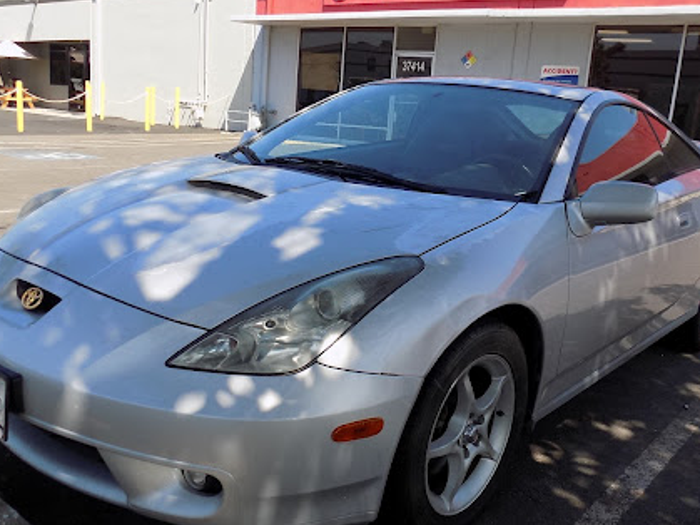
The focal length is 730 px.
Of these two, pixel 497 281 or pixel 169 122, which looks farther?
pixel 169 122

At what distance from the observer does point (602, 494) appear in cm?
286

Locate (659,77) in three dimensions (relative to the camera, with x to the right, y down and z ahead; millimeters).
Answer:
(5893, -3522, 14300)

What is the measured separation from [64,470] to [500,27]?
52.9ft

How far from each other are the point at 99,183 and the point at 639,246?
7.74 ft

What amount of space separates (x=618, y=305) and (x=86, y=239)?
2.15 m

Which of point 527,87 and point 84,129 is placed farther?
point 84,129

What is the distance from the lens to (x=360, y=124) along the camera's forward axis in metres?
3.57

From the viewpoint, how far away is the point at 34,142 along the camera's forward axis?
1464cm

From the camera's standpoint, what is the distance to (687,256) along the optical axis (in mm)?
3821

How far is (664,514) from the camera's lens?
2753mm

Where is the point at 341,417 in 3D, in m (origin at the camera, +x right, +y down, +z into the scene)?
(-0.02, 0.41, 1.92)

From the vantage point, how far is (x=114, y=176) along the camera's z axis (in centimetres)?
324

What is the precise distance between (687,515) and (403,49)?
1645 cm

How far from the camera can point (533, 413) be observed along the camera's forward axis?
2.72m

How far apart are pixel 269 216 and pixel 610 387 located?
2.35 metres

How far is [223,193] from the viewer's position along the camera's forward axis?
9.25ft

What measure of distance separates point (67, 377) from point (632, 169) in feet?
8.78

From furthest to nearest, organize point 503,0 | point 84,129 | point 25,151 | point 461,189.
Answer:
1. point 84,129
2. point 503,0
3. point 25,151
4. point 461,189

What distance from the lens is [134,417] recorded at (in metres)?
1.89

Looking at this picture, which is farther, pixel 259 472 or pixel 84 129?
pixel 84 129

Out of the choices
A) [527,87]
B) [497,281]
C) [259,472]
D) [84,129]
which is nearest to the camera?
[259,472]

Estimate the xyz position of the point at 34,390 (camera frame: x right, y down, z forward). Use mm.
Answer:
(-878, 355, 2006)
